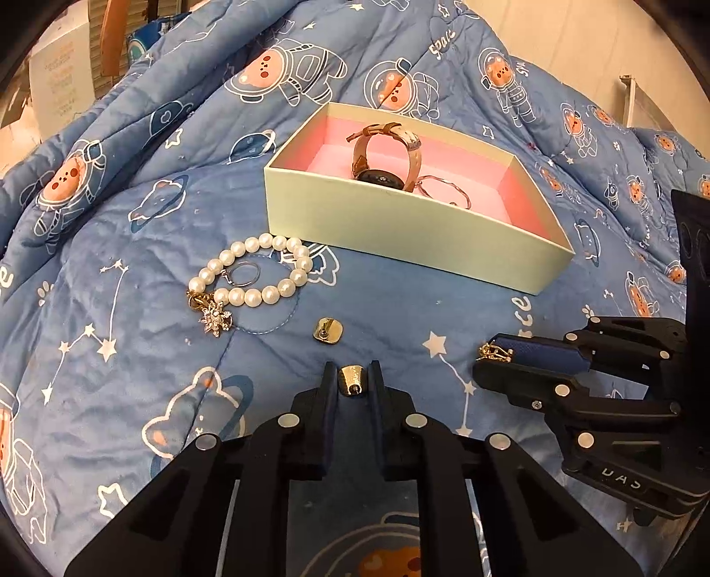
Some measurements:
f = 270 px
By what amount is the pale green box at (399,231) deeper than the quilt at (132,355)? Measure in millimetres. Answer: 49 mm
How far into the scene is the gold square earring at (352,380), counting from the camera? Measure in millimetres. Answer: 117 mm
Can you tell how far point (329,187) is from the camera? Measure in millimetres. Answer: 132 mm
Okay, point (196,111) versus point (350,191): which one's closer to the camera? Answer: Point (350,191)
